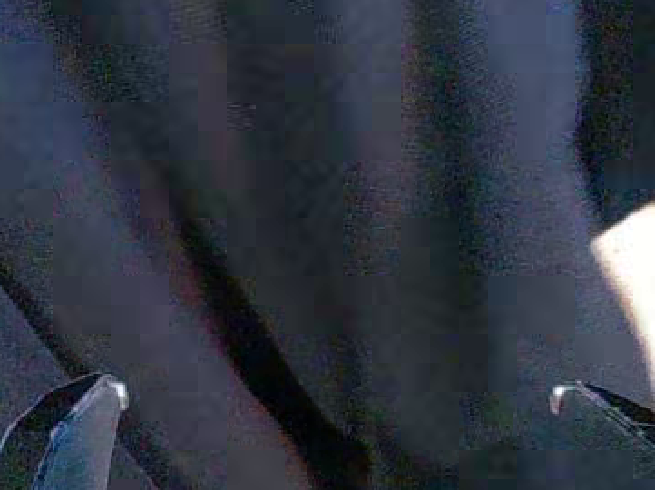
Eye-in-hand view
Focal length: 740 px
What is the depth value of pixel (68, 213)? Its depth is about 109 mm.
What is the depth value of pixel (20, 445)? Its depth is about 75 mm.
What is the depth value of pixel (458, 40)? Its depth is about 104 mm.
